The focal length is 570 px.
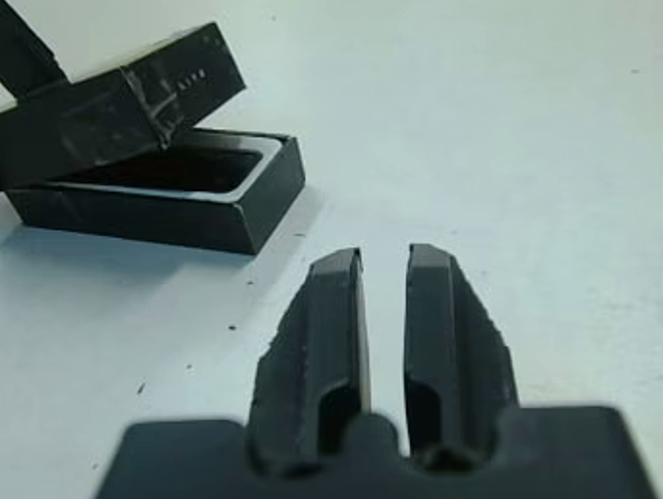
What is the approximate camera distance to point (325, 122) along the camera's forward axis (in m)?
0.277

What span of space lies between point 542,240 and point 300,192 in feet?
0.318

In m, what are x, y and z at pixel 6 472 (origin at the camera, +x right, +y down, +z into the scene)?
(-0.083, 0.058, 0.153)

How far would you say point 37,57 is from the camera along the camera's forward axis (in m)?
0.247

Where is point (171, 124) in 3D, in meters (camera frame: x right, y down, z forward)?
(-0.054, -0.042, 0.203)

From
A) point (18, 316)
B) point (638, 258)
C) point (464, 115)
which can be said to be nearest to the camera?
point (638, 258)

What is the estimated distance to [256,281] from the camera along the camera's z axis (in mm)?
196

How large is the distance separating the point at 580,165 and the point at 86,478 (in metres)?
0.197

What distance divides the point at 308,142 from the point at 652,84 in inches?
6.40

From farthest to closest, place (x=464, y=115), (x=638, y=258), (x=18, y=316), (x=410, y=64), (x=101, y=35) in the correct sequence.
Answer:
(x=101, y=35) → (x=410, y=64) → (x=464, y=115) → (x=18, y=316) → (x=638, y=258)

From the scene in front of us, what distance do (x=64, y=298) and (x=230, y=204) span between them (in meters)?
0.066

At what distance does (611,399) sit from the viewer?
0.457 feet

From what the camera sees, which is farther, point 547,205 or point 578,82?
point 578,82

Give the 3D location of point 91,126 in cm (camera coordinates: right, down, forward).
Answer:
(-7.9, -4.0, 20.2)

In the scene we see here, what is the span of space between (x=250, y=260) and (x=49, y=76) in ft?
0.391

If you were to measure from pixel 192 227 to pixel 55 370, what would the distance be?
6.3cm

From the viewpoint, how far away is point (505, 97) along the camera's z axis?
0.887 ft

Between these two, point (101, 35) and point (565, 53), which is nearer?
point (565, 53)

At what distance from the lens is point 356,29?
1.198 feet

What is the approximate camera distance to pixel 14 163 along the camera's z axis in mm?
221

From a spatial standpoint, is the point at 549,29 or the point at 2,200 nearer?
the point at 2,200

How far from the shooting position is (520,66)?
0.961 ft

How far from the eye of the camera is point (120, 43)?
0.403m
